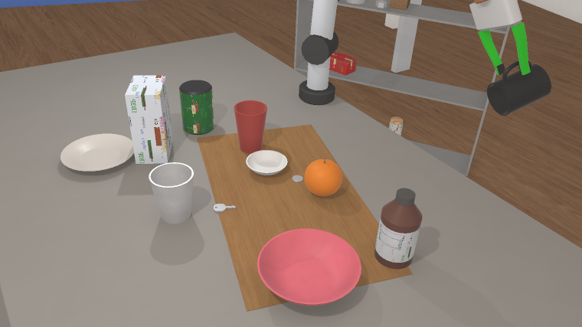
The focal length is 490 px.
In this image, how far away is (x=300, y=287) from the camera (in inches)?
30.59

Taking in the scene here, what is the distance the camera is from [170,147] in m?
1.094

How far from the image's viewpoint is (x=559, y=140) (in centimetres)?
243.8

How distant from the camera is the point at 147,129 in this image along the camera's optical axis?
39.71 inches

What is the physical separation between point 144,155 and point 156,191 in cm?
21.3

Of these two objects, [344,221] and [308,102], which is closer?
[344,221]

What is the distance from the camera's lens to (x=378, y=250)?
827 millimetres

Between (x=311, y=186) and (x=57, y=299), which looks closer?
(x=57, y=299)

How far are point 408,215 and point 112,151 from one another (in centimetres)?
66.0

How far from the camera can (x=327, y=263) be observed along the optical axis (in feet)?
2.692

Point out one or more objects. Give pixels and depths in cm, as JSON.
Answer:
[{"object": "bowl", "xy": [266, 162], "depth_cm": 106.7}, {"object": "can", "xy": [197, 106], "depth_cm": 111.7}, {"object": "plate", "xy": [97, 152], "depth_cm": 107.6}]

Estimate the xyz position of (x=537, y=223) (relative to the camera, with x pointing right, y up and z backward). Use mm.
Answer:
(472, -116, -935)

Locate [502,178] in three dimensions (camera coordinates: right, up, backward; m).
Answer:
(0.929, -0.064, -2.142)

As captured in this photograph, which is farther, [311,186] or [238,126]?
[238,126]

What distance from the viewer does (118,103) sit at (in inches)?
50.24

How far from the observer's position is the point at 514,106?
1097 mm

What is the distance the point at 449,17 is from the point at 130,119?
1.397 m

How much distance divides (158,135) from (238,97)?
36.2 centimetres
